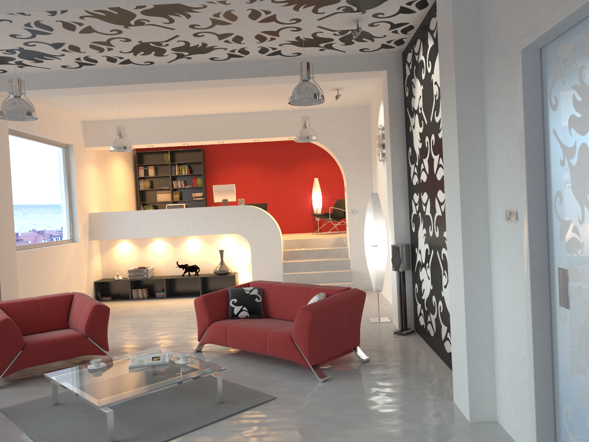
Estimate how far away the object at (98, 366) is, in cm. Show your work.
Edge pixels: (87, 367), (106, 364)
Real size ≈ 17.4 cm
Apparent size = √((106 − 87)² + (367 − 364)²) = 19 px
Focal length ≈ 510 px
Depth = focal length × real size ÷ apparent size = 510 × 17.4 ÷ 19 = 467.1 cm
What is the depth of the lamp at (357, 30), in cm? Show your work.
Edge pixels: (357, 20), (355, 39)
Real size ≈ 19.7 cm
Apparent size = √((357 − 355)² + (39 − 20)²) = 19 px
Depth = focal length × real size ÷ apparent size = 510 × 19.7 ÷ 19 = 528.8 cm
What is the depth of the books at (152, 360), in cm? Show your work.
Edge pixels: (129, 362), (171, 357)
Real size ≈ 38.2 cm
Apparent size = √((171 − 129)² + (362 − 357)²) = 42 px
Depth = focal length × real size ÷ apparent size = 510 × 38.2 ÷ 42 = 463.9 cm
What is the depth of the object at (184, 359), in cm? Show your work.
Edge pixels: (174, 361), (193, 360)
Real size ≈ 16.7 cm
Apparent size = √((193 − 174)² + (361 − 360)²) = 19 px
Depth = focal length × real size ÷ apparent size = 510 × 16.7 ÷ 19 = 448.3 cm
